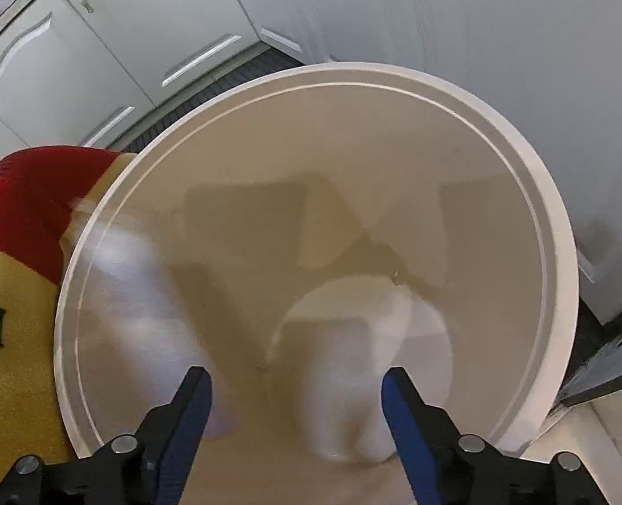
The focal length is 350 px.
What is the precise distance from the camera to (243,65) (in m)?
1.208

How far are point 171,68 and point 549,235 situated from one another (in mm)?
1322

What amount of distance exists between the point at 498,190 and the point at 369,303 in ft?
0.783

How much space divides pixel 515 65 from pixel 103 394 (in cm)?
48.8

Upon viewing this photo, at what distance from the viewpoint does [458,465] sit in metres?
0.063

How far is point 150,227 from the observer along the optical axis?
0.233m

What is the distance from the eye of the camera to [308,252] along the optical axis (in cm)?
35.0

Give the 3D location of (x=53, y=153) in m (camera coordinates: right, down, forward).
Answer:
(-0.232, -0.098, 0.250)

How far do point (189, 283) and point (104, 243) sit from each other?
0.085 m

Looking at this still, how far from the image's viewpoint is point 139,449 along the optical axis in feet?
0.213

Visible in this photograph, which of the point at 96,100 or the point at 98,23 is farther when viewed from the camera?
the point at 96,100

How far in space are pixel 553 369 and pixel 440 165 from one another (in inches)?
5.50

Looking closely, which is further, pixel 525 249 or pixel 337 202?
pixel 337 202

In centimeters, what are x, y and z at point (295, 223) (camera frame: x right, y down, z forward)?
(-1.4, -2.6, 31.2)

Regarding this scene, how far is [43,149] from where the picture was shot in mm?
244

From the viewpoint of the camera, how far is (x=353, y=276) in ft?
1.276

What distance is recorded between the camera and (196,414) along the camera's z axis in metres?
0.091

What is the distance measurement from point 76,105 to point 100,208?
3.781 feet

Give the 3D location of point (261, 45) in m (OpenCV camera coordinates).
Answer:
(-0.177, -0.802, 1.179)

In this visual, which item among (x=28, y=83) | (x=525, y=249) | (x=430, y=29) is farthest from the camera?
(x=28, y=83)

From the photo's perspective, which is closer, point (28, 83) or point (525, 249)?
point (525, 249)

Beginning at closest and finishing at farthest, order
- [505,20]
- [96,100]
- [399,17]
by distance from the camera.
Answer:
[505,20], [399,17], [96,100]

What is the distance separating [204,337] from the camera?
287mm
